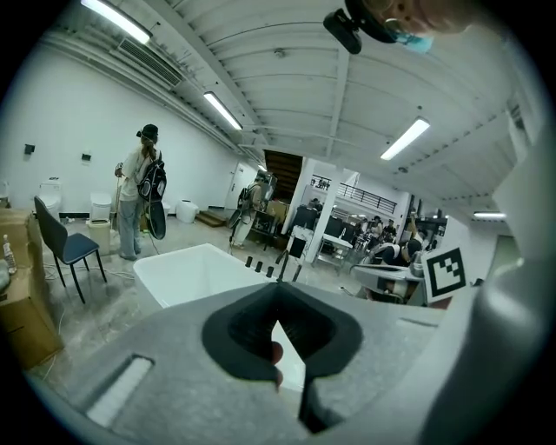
viewer distance to the tub at column 187, row 270:
0.94 m
viewer distance to the point at column 367, row 277:
0.18 m
viewer distance to the point at column 279, row 235:
3.67 m
viewer distance to the point at column 280, row 163:
4.18 m
